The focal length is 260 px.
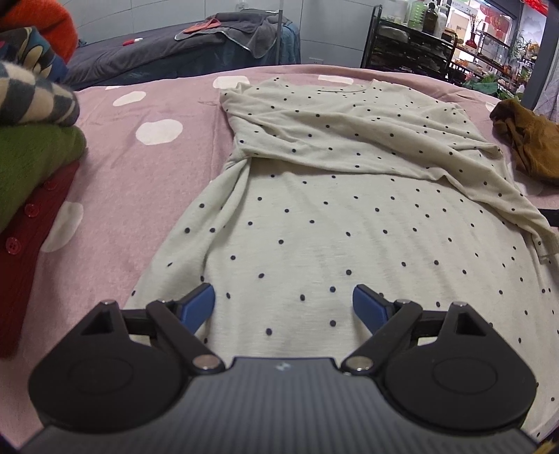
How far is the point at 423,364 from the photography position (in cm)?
5.3

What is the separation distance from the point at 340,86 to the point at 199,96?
250 millimetres

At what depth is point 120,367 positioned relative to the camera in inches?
1.97

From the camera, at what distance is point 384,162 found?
268 millimetres

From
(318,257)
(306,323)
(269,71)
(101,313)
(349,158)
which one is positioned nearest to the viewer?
(101,313)

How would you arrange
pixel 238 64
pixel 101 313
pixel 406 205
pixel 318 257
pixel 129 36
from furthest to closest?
1. pixel 129 36
2. pixel 238 64
3. pixel 406 205
4. pixel 318 257
5. pixel 101 313

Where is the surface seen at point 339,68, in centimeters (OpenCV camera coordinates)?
(11.8, -33.0, 46.3)

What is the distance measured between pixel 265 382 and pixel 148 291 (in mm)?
129

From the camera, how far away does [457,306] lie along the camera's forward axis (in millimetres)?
84

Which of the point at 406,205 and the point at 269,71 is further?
the point at 269,71

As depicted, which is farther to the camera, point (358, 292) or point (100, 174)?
point (100, 174)

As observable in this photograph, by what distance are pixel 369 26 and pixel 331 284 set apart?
1.523 metres

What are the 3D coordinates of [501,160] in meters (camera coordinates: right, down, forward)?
(0.327, -0.099, 0.276)

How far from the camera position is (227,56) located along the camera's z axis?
74.7 centimetres

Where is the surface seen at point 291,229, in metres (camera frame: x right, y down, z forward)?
(0.007, 0.003, 0.210)

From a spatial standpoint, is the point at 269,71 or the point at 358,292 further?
the point at 269,71

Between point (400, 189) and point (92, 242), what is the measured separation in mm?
304

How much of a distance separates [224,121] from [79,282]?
10.55 inches

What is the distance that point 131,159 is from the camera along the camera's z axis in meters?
0.271

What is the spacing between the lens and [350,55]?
123.9 centimetres

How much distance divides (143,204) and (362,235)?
0.672ft

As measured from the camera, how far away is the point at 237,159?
0.808 ft

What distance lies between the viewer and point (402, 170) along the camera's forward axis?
26.0cm
